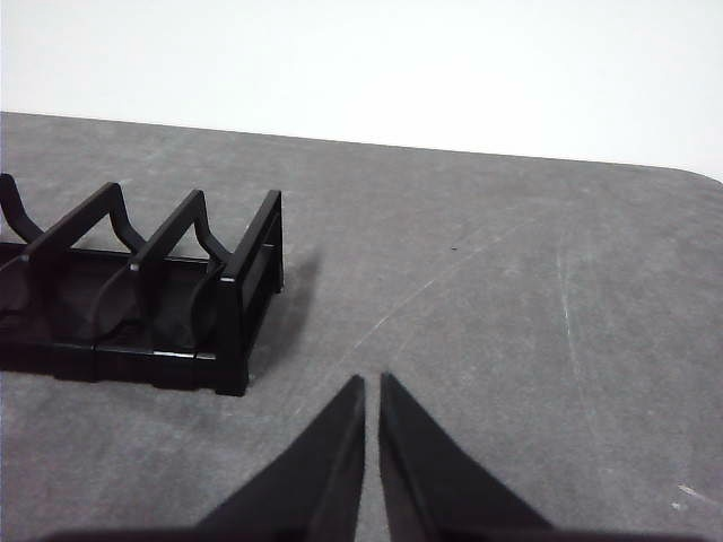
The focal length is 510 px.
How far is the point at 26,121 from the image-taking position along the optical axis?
680mm

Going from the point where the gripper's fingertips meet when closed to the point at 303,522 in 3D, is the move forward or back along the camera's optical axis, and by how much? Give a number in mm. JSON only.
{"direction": "back", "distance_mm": 56}

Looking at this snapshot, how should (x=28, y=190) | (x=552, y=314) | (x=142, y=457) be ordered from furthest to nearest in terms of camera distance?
(x=28, y=190) → (x=552, y=314) → (x=142, y=457)

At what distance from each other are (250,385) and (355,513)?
206mm

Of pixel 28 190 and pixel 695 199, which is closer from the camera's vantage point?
pixel 28 190

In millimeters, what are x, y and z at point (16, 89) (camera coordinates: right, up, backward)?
(-489, 248, -702)

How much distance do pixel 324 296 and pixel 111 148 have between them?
1.306ft

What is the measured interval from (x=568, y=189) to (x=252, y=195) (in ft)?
1.216

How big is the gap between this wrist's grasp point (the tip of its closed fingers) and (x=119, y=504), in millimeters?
172

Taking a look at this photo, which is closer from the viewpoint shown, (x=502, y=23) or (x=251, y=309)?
(x=251, y=309)

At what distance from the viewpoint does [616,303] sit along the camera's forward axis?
0.402 m

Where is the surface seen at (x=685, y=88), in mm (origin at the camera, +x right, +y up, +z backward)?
(406, 234, -659)

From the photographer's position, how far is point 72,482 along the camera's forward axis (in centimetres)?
23.6

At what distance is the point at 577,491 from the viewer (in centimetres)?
25.1

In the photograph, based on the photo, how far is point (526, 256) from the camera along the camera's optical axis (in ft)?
1.501

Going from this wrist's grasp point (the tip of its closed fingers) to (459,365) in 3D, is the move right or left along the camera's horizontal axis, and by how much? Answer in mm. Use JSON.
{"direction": "right", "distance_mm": 56}

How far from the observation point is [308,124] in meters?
0.707

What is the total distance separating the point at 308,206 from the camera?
1.701ft

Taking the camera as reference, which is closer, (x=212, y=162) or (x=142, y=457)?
(x=142, y=457)

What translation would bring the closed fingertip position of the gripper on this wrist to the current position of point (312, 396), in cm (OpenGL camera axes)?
(-3.5, -4.4, -17.0)

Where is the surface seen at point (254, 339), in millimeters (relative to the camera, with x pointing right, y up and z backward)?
(-74, -45, -325)

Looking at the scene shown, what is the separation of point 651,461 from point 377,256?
24.7 cm

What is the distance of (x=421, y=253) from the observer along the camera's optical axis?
0.450 metres

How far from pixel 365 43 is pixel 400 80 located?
6.4 centimetres

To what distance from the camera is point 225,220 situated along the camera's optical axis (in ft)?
1.557

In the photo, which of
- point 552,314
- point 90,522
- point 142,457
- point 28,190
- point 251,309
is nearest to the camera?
point 90,522

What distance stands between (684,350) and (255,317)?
293 mm
